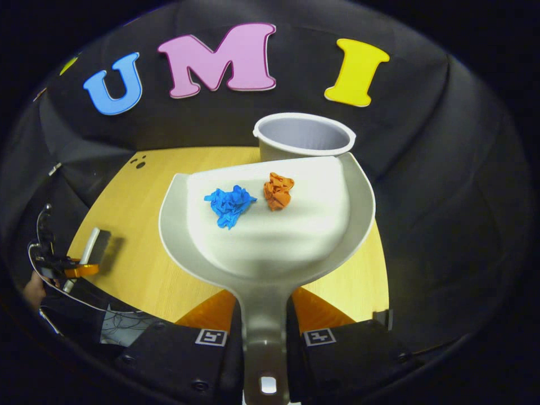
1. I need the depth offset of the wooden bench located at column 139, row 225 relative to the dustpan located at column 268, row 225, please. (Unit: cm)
22.3
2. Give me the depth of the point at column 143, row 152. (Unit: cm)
60.9
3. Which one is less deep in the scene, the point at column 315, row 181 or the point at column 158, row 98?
point at column 315, row 181
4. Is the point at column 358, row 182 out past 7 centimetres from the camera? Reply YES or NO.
YES.
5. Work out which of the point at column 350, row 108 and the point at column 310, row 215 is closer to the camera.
point at column 310, row 215
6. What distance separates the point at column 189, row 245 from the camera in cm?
15.2
